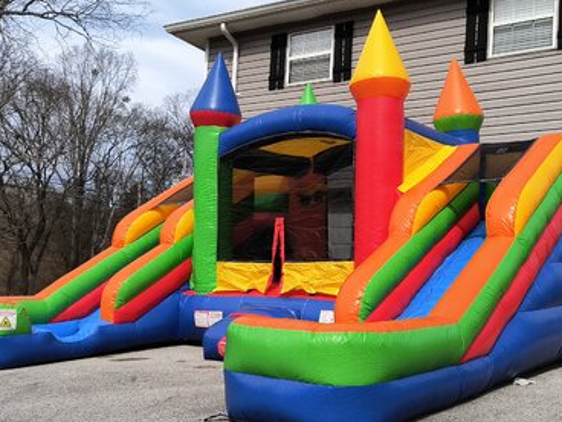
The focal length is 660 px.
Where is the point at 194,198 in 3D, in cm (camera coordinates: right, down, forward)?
(-118, -17, 915)

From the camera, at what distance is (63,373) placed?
22.1ft

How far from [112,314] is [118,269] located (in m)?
0.88

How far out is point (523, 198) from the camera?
20.8 ft

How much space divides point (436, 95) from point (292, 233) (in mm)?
4399

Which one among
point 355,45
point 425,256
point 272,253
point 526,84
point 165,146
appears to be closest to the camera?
point 425,256

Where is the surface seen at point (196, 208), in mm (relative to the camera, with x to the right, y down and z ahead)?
(-1151, -25, 9051)

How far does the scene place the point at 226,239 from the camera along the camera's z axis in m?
8.90

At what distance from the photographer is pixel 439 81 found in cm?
1140

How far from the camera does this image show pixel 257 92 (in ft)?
44.5

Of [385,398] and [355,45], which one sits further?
[355,45]

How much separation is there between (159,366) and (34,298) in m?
1.90

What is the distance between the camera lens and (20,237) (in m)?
26.7

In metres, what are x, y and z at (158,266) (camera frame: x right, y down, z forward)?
(-1.62, 0.74, 8.74)

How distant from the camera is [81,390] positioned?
5.84m

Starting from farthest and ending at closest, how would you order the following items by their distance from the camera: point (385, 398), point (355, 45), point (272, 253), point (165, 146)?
point (165, 146) → point (355, 45) → point (272, 253) → point (385, 398)

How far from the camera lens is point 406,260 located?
6.40 m

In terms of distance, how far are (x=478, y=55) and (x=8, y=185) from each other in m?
19.6

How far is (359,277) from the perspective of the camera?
610cm

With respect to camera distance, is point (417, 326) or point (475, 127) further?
point (475, 127)

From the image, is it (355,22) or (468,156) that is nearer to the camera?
(468,156)

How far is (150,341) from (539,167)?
208 inches

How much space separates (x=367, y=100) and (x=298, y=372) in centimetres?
412
